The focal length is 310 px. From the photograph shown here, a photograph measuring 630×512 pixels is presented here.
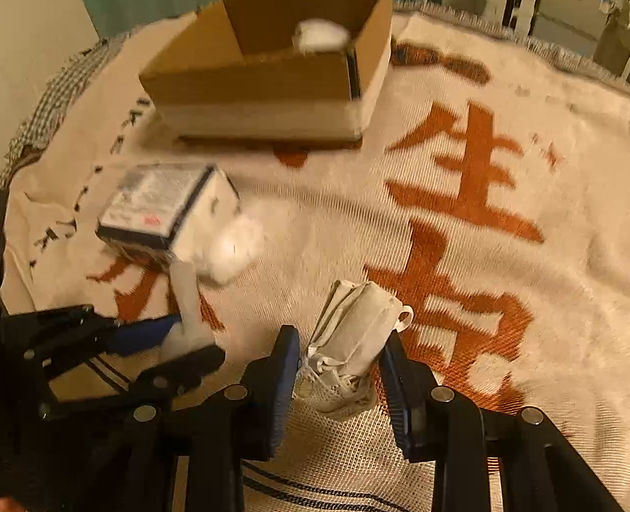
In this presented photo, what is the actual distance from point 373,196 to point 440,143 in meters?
0.091

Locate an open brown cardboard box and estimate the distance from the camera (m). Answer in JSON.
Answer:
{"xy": [260, 86], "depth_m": 0.213}

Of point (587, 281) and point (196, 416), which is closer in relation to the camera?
point (196, 416)

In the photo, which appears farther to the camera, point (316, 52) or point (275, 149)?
point (275, 149)

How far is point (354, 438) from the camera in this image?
0.146m

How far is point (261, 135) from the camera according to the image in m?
0.269

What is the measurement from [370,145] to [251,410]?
248 millimetres

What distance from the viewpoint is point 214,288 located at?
0.224 m

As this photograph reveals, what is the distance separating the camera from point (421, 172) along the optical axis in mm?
246

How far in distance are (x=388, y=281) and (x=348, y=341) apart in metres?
0.111

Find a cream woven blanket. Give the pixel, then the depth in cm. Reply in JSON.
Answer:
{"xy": [563, 230], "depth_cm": 20.4}

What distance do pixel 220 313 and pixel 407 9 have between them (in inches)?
20.88

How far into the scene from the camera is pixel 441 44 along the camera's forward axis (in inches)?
12.70

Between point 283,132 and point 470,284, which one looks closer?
point 470,284

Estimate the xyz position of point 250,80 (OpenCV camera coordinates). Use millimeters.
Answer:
(-53, -136, 208)

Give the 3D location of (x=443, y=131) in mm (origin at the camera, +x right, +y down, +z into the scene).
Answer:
(123, -121, 261)

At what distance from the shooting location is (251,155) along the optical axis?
0.945ft

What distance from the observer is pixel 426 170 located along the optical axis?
24.7 centimetres

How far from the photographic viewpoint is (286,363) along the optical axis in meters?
0.094
